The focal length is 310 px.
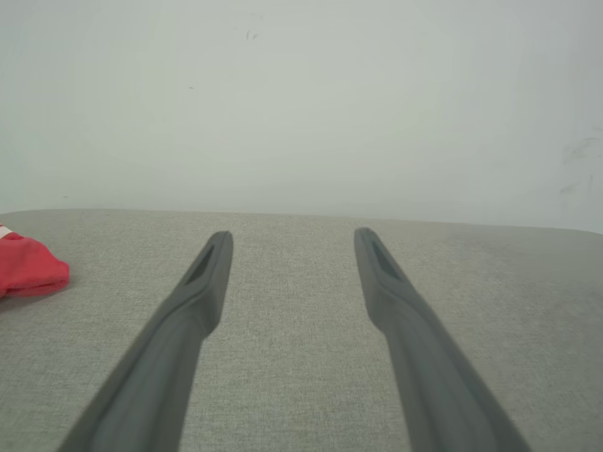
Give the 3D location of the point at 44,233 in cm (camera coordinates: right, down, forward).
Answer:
(-32.7, 1.0, 38.6)

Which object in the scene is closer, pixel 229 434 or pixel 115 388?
pixel 115 388

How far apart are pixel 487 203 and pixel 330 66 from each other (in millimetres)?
481

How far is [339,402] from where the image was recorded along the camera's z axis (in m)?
0.22

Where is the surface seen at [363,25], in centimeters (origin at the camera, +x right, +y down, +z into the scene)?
(10.7, -35.1, 51.6)

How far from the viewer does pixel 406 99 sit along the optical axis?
0.58 m

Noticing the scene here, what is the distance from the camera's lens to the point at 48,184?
614mm

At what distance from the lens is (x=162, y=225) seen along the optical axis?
426 millimetres

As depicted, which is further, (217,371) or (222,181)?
(222,181)

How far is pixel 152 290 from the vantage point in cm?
30.4

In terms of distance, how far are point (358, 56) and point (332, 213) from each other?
1.037ft

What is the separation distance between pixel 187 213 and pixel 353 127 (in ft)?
1.16

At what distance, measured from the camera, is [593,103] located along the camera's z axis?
60.7 centimetres

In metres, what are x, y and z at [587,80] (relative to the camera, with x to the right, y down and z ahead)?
(0.591, -0.300, 0.584)

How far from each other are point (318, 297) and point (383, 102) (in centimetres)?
43.4

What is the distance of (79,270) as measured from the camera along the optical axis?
32.2 cm

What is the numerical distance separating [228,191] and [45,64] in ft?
1.25

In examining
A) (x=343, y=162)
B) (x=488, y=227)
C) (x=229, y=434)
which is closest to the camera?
(x=229, y=434)

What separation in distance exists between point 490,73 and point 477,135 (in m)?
0.12

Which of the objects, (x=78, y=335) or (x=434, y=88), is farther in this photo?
(x=434, y=88)

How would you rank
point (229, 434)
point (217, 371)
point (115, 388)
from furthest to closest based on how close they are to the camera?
1. point (217, 371)
2. point (229, 434)
3. point (115, 388)

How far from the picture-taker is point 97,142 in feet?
1.91

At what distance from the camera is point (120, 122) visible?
565 mm
